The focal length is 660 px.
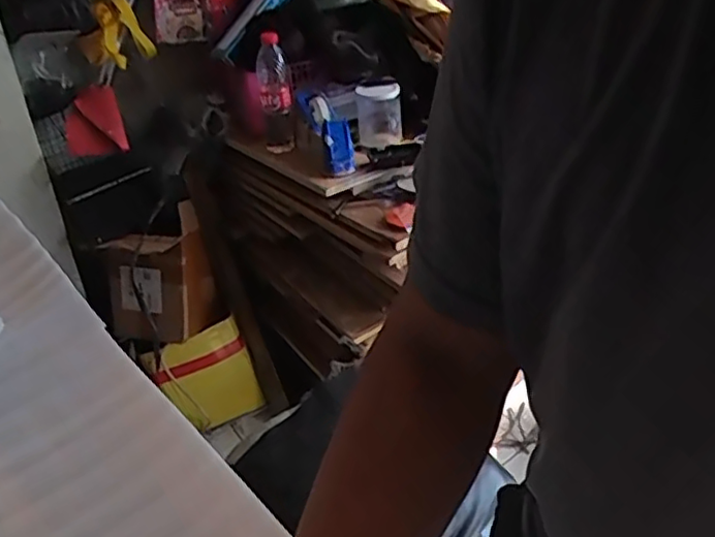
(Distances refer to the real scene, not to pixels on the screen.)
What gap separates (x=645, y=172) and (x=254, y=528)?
1.474ft

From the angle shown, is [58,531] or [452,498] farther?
[58,531]

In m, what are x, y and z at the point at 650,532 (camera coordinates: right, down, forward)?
(0.120, 0.108, 0.268)

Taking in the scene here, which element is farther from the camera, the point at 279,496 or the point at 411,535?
the point at 279,496

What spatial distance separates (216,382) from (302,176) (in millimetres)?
615

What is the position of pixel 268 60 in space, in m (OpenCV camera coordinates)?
(-0.159, -0.371, 1.167)

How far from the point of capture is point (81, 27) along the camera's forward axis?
3.778 ft

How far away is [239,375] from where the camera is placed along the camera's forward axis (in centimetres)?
167.7

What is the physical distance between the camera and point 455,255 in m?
0.327

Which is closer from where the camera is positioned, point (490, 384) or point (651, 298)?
point (651, 298)

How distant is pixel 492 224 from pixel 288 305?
131.2 cm

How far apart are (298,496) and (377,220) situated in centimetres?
48.1

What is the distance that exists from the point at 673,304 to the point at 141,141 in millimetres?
1222

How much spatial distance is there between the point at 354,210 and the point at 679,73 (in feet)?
3.222

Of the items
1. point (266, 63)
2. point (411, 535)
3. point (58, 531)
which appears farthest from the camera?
point (266, 63)

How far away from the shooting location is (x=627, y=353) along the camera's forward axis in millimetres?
235

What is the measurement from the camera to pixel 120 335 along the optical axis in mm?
1419

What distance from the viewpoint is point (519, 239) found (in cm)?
28.0

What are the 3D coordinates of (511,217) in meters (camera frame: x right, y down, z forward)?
(0.066, -0.022, 0.280)

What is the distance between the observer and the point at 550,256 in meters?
0.264

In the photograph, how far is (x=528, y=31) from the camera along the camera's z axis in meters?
0.236

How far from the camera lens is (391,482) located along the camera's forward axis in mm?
395

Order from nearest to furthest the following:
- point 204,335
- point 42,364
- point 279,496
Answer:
point 42,364 < point 279,496 < point 204,335
